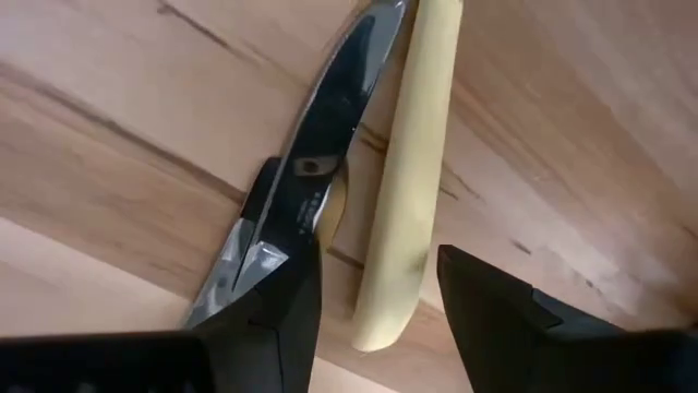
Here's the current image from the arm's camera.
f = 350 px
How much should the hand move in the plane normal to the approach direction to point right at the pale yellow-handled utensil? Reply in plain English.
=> 0.4 cm right and 2.3 cm up should do it.
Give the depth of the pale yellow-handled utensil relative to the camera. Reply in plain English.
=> Its depth is about 10.0 cm.
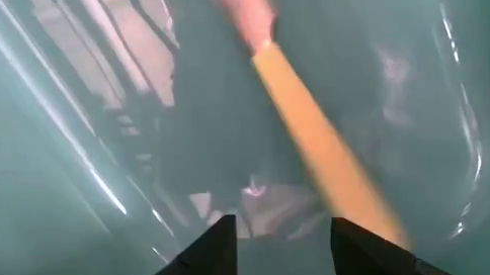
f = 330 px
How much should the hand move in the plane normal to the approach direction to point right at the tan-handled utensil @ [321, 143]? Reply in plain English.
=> 1.2 cm right and 2.2 cm up should do it.
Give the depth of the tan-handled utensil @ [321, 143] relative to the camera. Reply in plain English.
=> Its depth is about 12.7 cm.
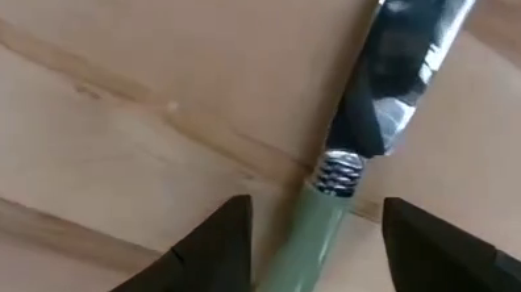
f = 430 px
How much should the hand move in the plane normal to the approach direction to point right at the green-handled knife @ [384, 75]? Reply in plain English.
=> 1.0 cm right and 3.7 cm up should do it.
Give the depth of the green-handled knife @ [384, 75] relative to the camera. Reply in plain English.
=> Its depth is about 8.9 cm.
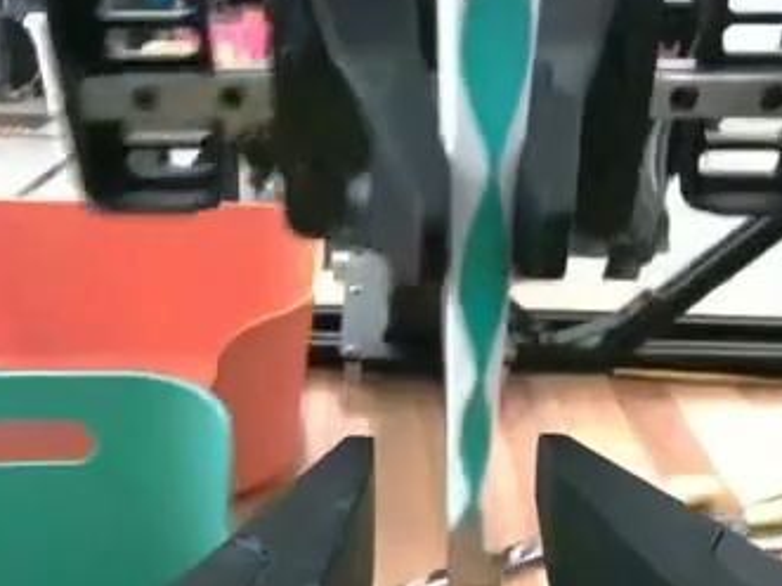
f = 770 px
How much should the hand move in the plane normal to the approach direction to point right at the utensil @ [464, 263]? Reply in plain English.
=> 0.0 cm right and 2.7 cm up should do it.
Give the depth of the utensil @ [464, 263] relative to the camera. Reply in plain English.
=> Its depth is about 11.4 cm.
